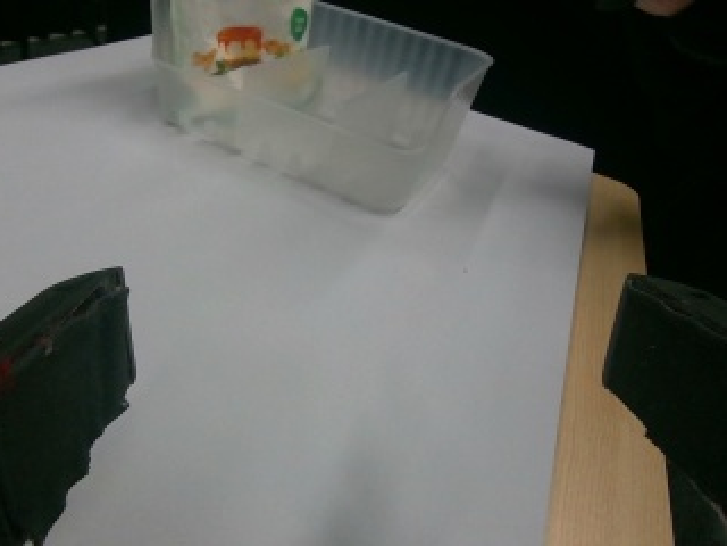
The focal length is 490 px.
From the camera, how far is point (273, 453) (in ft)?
0.624

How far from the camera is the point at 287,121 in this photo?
0.329m

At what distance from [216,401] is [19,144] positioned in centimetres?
25.3

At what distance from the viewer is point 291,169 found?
1.154ft

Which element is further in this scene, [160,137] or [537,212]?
[537,212]

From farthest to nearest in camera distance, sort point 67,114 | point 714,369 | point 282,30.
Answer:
point 282,30 > point 67,114 > point 714,369

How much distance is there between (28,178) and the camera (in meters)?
0.291

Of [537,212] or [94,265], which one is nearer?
[94,265]

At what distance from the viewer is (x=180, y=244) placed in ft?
0.901

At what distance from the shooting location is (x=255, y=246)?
28.9 centimetres

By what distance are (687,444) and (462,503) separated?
13.7cm

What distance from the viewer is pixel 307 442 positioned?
0.649ft

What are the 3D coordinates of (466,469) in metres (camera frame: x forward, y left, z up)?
(0.206, -0.042, -0.081)

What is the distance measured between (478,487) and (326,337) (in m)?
0.095

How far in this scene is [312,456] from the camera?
0.635ft

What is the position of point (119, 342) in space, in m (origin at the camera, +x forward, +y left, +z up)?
(0.086, 0.044, -0.013)

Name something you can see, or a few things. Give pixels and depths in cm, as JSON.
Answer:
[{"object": "tub", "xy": [341, 126], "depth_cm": 33.1}]

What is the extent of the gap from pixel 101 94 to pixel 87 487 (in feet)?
1.170
